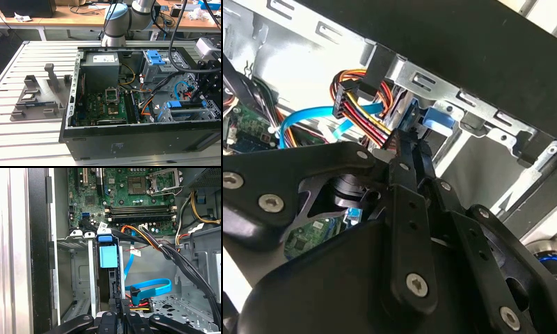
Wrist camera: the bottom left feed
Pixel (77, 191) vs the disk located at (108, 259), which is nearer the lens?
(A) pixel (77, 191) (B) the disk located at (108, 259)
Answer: (B)
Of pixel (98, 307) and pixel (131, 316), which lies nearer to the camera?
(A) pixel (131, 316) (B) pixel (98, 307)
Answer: (A)
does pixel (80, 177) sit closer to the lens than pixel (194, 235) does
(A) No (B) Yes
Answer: (A)
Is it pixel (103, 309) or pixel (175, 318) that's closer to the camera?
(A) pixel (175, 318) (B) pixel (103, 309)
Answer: (B)
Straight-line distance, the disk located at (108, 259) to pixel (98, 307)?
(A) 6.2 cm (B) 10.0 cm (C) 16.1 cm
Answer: (A)
